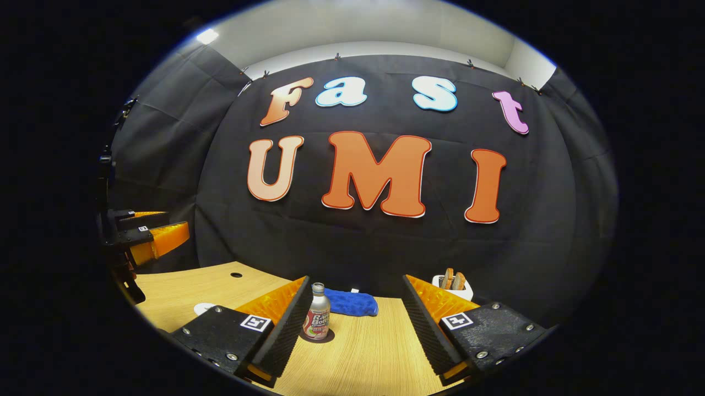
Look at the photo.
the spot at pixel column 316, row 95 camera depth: 0.690 m
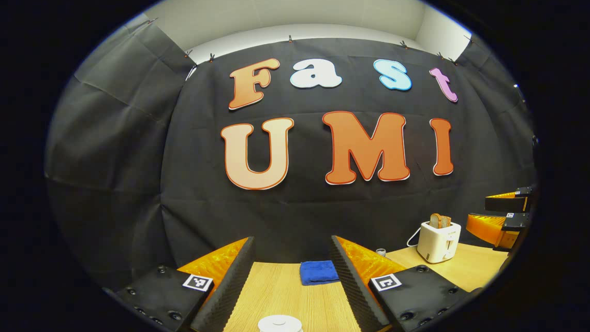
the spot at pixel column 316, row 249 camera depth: 0.598 m
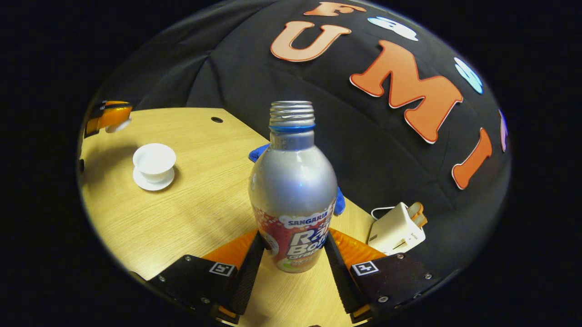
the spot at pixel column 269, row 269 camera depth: 0.187 m
